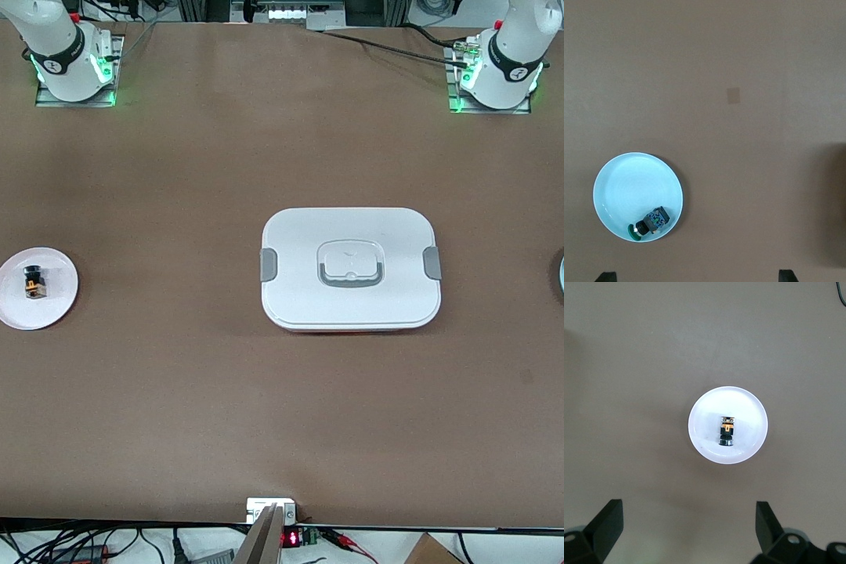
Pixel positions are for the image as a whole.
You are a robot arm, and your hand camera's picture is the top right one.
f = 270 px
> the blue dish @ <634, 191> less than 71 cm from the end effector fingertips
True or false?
True
